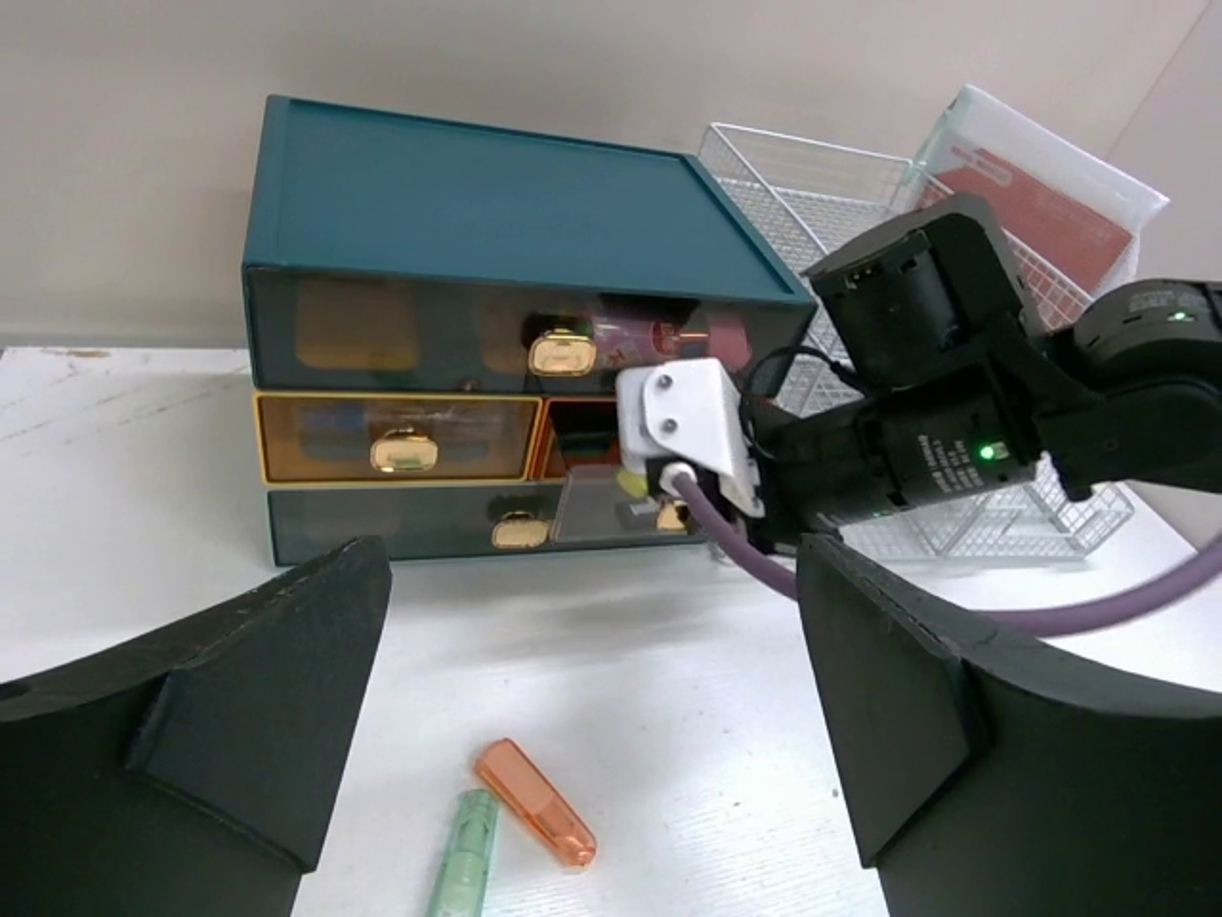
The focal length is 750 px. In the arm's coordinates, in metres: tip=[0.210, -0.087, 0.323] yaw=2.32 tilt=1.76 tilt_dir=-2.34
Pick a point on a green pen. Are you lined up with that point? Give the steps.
Green pen: pixel (461, 887)
Spot straight below the gripper: below the image
Error right in the image ~ -0.006 m
Error up in the image ~ 0.048 m
Image right, in the arm's axes = (cos(yaw), sin(yaw)) = (cos(2.32), sin(2.32)) = (-0.681, 0.732)
Image up, in the arm's axes = (-sin(yaw), cos(yaw)) = (-0.732, -0.681)
Move = error right * image right + error up * image up = -0.006 * (-0.681, 0.732) + 0.048 * (-0.732, -0.681) = (-0.031, -0.037) m
Target = tip + move = (0.210, -0.087) + (-0.031, -0.037) = (0.179, -0.124) m
Length of the move = sqrt((-0.031)**2 + (-0.037)**2) = 0.048 m
Lined up (within 0.02 m)? 0.048 >= 0.02, so no
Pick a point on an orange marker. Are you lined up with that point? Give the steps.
Orange marker: pixel (503, 765)
Spot straight below the gripper: below the image
Error right in the image ~ 0.007 m
Error up in the image ~ 0.115 m
Image right, in the arm's axes = (cos(yaw), sin(yaw)) = (cos(2.32), sin(2.32)) = (-0.681, 0.732)
Image up, in the arm's axes = (-sin(yaw), cos(yaw)) = (-0.732, -0.681)
Move = error right * image right + error up * image up = 0.007 * (-0.681, 0.732) + 0.115 * (-0.732, -0.681) = (-0.089, -0.073) m
Target = tip + move = (0.210, -0.087) + (-0.089, -0.073) = (0.121, -0.160) m
Length of the move = sqrt((-0.089)**2 + (-0.073)**2) = 0.115 m
Lined up (within 0.02 m)? 0.115 >= 0.02, so no
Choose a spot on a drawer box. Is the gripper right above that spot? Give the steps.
Drawer box: pixel (316, 438)
Spot straight below the gripper: below the image
Error right in the image ~ -0.130 m
Error up in the image ~ 0.239 m
Image right, in the arm's axes = (cos(yaw), sin(yaw)) = (cos(2.32), sin(2.32)) = (-0.681, 0.732)
Image up, in the arm's axes = (-sin(yaw), cos(yaw)) = (-0.732, -0.681)
Move = error right * image right + error up * image up = -0.130 * (-0.681, 0.732) + 0.239 * (-0.732, -0.681) = (-0.086, -0.258) m
Target = tip + move = (0.210, -0.087) + (-0.086, -0.258) = (0.124, -0.345) m
Length of the move = sqrt((-0.086)**2 + (-0.258)**2) = 0.272 m
Lined up (within 0.02 m)? 0.272 >= 0.02, so no
